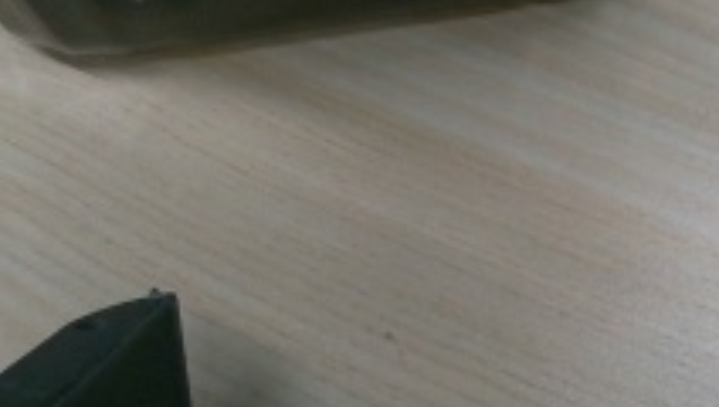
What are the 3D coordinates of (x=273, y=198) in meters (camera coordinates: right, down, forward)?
(-0.013, -0.001, 0.120)

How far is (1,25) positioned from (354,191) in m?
0.076

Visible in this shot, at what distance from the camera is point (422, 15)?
136 mm

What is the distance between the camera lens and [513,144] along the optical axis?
0.120 m

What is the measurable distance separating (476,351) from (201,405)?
0.127ft

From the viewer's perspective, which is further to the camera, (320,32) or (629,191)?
(320,32)

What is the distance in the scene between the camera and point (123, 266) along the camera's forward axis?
0.117m

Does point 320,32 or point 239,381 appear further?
point 320,32

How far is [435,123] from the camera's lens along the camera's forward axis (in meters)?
0.124

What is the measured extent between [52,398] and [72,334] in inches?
0.49

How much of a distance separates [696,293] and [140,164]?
0.090 meters

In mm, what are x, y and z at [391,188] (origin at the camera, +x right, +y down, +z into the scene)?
(6, -2, 118)

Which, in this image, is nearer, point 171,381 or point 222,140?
point 171,381

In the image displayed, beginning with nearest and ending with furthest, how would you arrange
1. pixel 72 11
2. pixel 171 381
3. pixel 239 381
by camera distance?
pixel 171 381 → pixel 239 381 → pixel 72 11

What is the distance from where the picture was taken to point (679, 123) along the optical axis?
11.8 cm

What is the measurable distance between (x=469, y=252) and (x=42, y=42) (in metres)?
0.079

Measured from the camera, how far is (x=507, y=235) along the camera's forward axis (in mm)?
111

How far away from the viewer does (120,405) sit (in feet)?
0.236

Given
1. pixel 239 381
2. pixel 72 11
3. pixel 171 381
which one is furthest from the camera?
pixel 72 11

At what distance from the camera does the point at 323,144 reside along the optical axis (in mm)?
125

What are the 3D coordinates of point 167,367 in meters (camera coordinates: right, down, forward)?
(-0.020, 0.018, 0.080)

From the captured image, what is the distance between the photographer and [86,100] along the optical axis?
0.446ft
